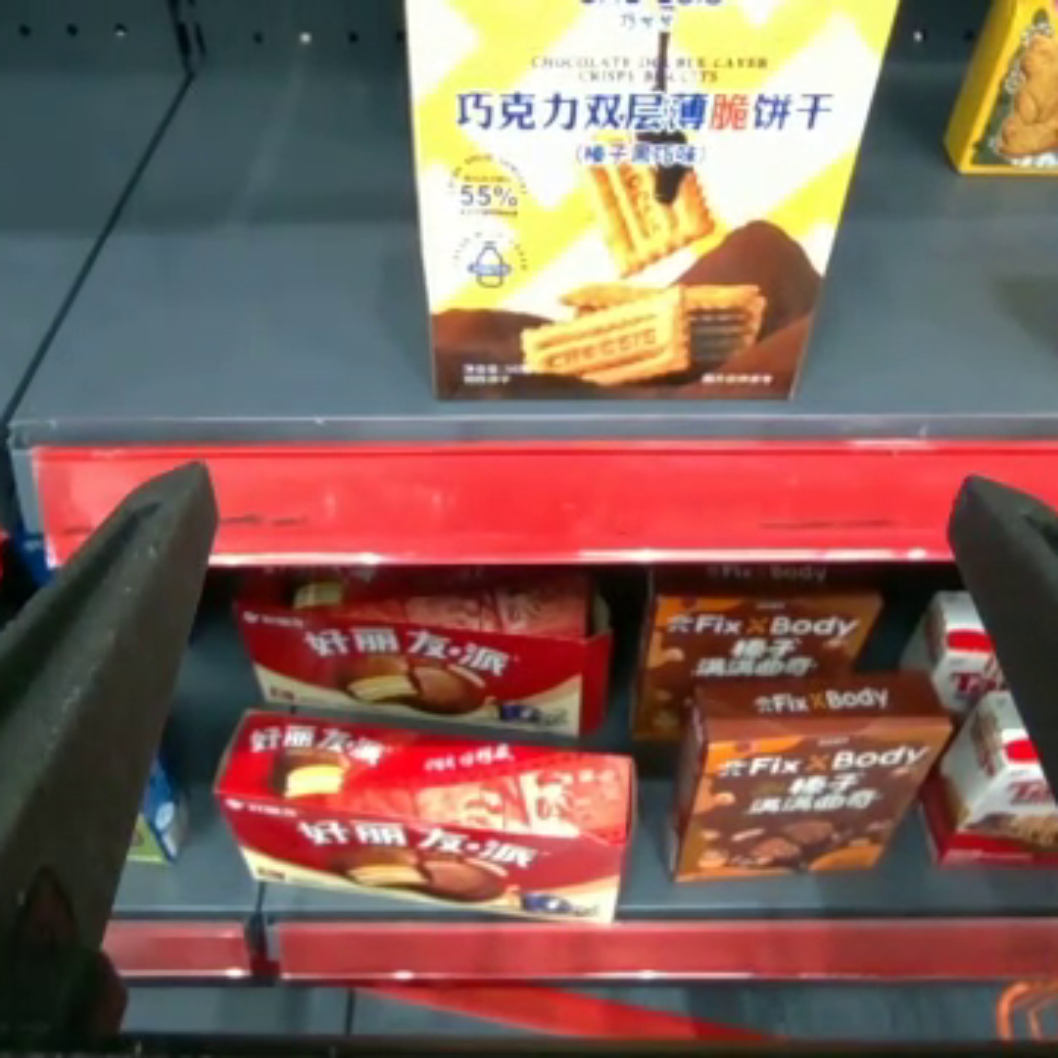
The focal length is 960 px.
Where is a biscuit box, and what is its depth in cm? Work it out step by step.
Pixel: (471, 824)
Endpoints: (214, 791), (626, 843)
Apparent span = √((626 - 214)² + (843 - 791)²) = 415 px
Actual span ≈ 22.4 cm
Distance from the camera = focal length × actual span / apparent span = 960 × 22.4 / 415 = 51.8 cm
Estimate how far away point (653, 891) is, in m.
0.55
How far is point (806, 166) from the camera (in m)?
0.23
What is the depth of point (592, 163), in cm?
23.3
